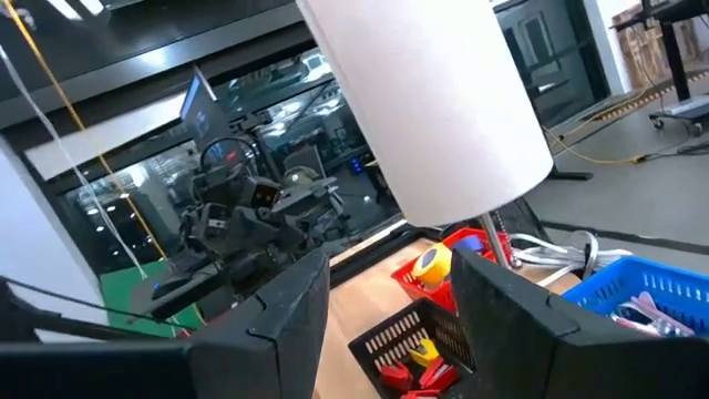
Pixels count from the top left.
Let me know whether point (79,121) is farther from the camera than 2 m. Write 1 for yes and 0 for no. 1
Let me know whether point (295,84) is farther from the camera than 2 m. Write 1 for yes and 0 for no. 1
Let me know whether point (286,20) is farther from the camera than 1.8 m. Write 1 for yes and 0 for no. 1
